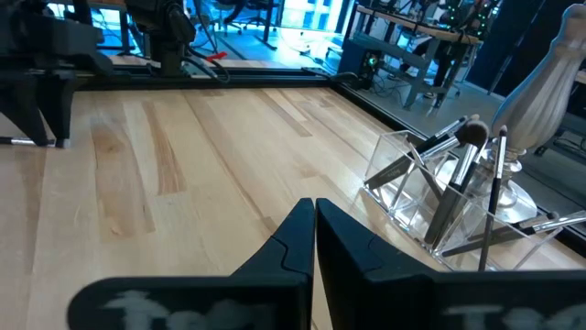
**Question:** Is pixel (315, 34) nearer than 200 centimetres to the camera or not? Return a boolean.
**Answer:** False

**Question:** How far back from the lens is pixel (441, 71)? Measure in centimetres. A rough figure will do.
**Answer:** Approximately 330 centimetres.

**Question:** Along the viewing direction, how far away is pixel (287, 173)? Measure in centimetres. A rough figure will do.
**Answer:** That's 39 centimetres.

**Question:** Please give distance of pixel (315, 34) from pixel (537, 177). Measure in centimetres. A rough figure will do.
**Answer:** Close to 367 centimetres.

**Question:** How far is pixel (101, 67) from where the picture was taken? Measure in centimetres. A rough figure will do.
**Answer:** Estimated at 36 centimetres.

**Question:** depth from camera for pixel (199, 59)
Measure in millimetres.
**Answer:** It's about 593 millimetres away.

